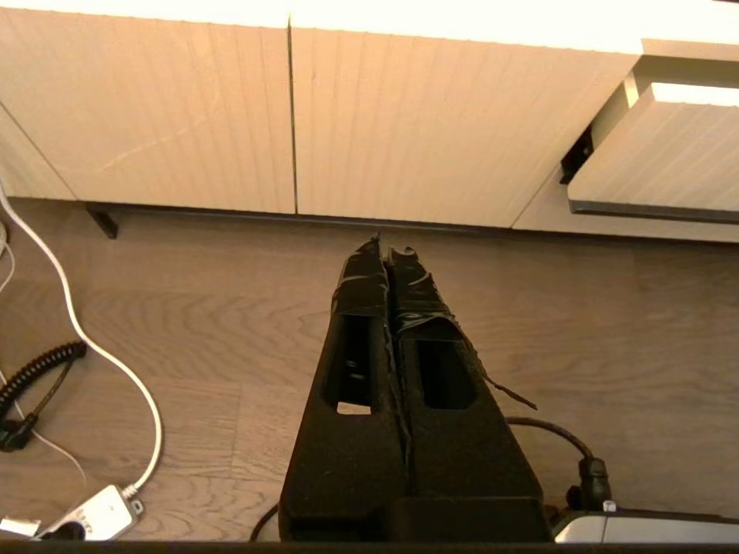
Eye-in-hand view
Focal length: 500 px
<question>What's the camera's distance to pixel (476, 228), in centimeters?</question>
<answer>84 cm</answer>
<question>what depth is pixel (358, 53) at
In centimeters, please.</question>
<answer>43 cm</answer>
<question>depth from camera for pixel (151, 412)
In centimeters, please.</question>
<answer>70 cm</answer>
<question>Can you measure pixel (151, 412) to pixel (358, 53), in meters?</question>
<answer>0.56 m</answer>
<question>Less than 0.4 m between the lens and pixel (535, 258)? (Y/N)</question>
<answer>N</answer>
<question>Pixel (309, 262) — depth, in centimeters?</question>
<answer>82 cm</answer>
